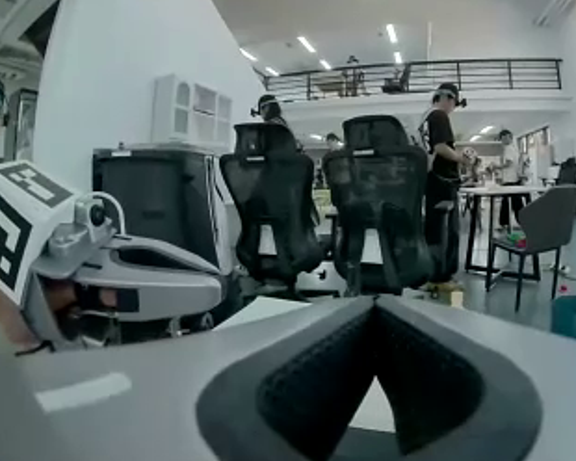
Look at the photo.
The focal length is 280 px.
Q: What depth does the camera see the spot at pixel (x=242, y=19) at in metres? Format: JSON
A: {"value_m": 5.90}
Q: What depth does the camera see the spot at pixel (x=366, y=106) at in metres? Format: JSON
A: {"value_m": 5.35}
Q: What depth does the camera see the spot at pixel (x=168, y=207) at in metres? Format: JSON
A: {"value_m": 1.45}
